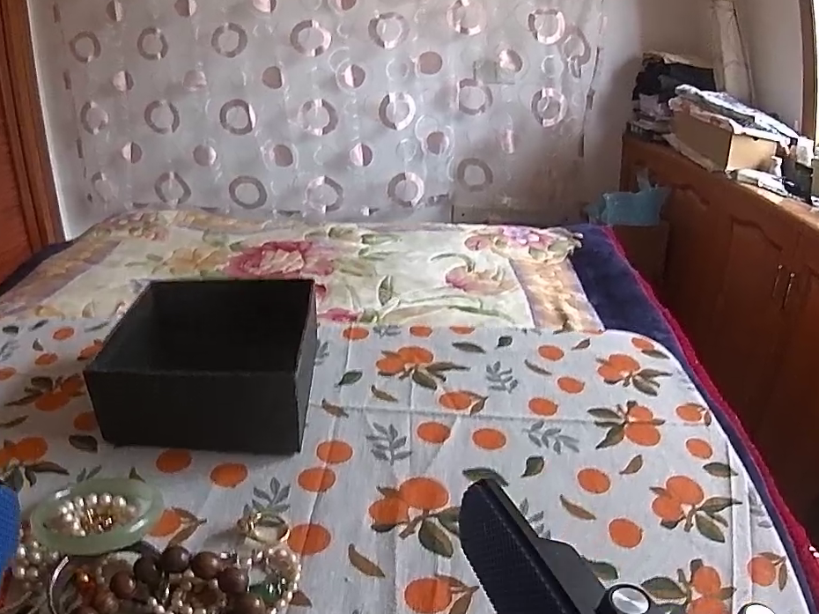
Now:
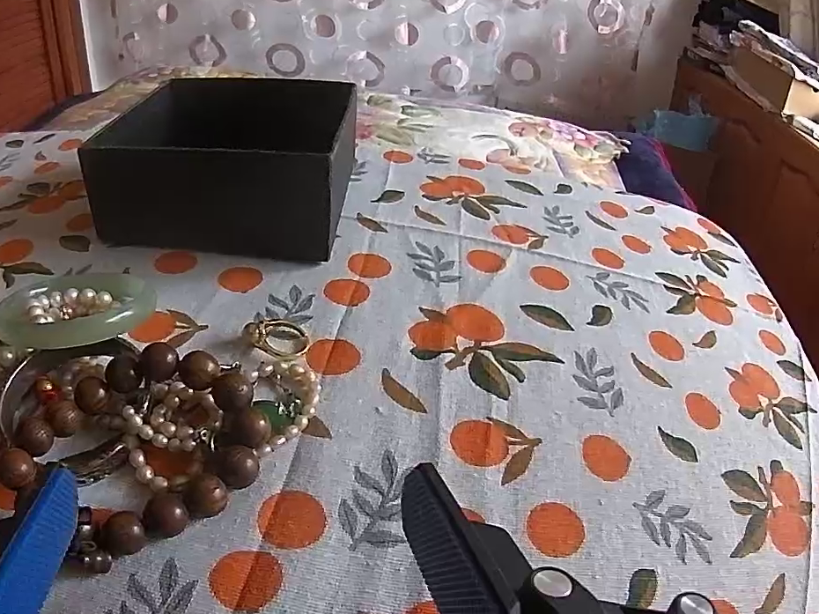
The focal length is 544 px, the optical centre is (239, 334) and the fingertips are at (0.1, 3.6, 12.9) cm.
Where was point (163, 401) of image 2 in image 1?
[179, 586]
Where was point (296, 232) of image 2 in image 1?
[271, 434]
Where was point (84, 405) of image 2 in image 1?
[119, 593]
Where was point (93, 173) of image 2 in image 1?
[97, 392]
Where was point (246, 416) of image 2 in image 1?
[245, 599]
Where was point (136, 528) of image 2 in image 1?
out of view
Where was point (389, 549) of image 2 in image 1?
out of view
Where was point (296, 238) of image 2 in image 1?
[272, 438]
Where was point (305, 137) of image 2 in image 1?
[274, 344]
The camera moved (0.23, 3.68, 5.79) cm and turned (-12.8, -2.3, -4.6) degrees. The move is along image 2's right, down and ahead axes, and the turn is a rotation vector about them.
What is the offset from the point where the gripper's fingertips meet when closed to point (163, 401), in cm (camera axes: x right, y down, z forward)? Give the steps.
In image 1: (179, 586)
Lens distortion: too large to triangulate
Depth ≈ 18.2 cm
Right of the camera = (x - centre x) · depth / focal length = (163 - 239) · 18.2 / 544 = -2.5 cm
Down from the camera = (y - centre y) · depth / focal length = (401 - 334) · 18.2 / 544 = 2.2 cm
Offset = (right, down, depth) - fingertips = (-2.5, 2.2, 18.2) - (0.1, 3.6, 12.9) = (-2.6, -1.4, 5.3) cm
Would closing now pinch that exact spot? no
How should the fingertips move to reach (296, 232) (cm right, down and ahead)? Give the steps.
In image 1: (271, 434)
Lens distortion: small
Without the rotation = (271, 434) rotated by (12.8, 2.3, 4.6) degrees = (289, 315)
Parallax in y = 315 - 232 = 83 px
Pixels from centre = 315 - 334 = -19 px
Depth = (focal length · move down - pixels from centre · move ahead) / parallax = (544 · 3.68 - (-19) · 5.79) / 83 = (2001.92 - (-110.01)) / 83 = 2111.93 / 83 = 25.4 cm
Right of the camera = (x - centre x) · depth / focal length = (296 - 239) · 25.4 / 544 = 2.7 cm
Down from the camera = (y - centre y) · depth / focal length = (232 - 334) · 25.4 / 544 = -4.8 cm
Offset = (right, down, depth) - fingertips = (2.7, -4.8, 25.4) - (0.1, 3.6, 12.9) = (2.6, -8.4, 12.5) cm
Would closing now pinch that exact spot? no
